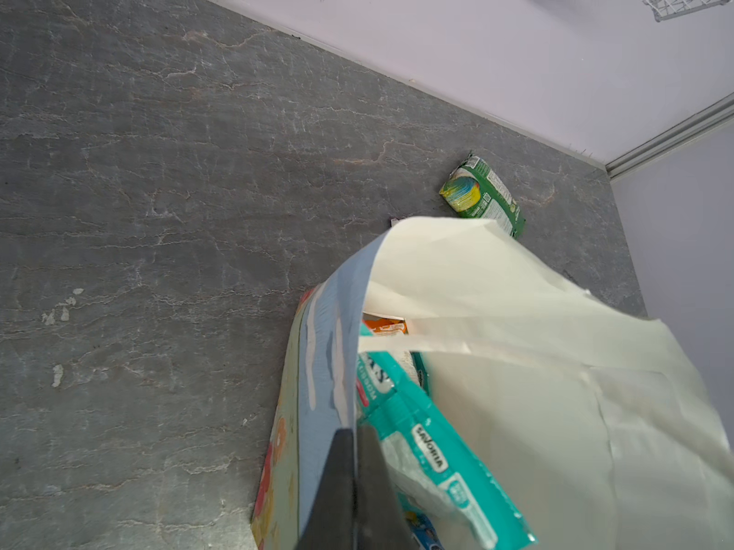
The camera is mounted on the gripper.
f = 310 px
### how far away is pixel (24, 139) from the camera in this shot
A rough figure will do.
Its depth is about 28 cm.

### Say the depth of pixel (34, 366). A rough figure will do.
I'd say 24 cm.

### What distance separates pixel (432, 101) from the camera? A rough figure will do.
Depth: 57 cm.

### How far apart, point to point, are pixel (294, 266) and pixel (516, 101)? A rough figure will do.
Looks like 55 cm.

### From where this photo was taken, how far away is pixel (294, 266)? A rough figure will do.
The depth is 37 cm.

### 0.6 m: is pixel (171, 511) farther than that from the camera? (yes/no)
No

